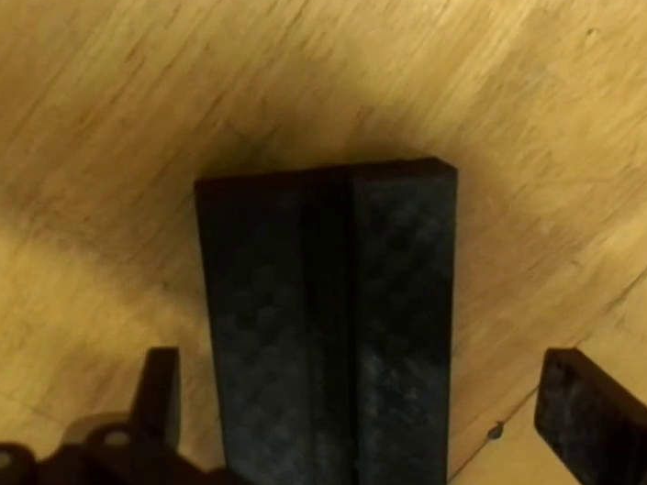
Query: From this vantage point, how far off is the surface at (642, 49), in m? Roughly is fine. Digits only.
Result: 0.18
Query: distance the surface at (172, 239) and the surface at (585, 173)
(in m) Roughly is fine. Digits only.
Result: 0.11
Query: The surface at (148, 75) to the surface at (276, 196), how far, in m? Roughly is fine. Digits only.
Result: 0.04
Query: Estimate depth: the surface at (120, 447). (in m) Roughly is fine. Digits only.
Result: 0.11
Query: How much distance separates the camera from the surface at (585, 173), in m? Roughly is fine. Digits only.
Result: 0.19
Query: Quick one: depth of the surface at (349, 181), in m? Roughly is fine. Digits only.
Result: 0.17
